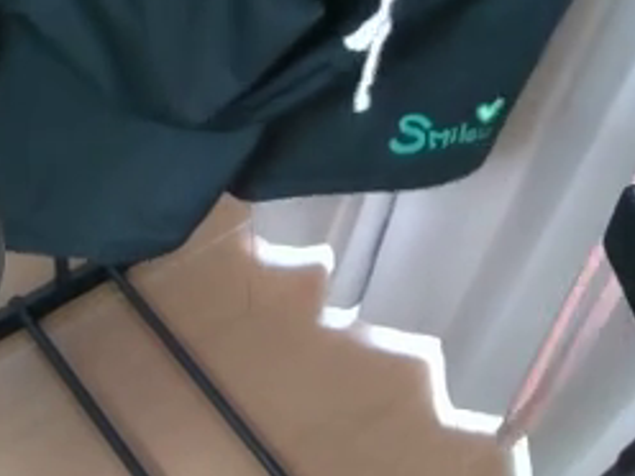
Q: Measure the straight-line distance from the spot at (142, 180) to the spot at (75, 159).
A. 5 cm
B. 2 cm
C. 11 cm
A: A
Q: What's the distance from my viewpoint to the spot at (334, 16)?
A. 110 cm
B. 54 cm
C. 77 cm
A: B
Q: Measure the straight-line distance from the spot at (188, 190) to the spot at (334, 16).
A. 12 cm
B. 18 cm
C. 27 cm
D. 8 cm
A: B
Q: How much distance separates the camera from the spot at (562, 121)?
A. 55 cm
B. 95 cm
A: B
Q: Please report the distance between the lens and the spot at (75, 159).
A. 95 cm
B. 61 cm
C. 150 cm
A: B
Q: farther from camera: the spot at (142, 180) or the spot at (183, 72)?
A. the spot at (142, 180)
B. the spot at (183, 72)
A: A
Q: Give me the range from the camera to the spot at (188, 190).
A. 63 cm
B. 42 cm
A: A
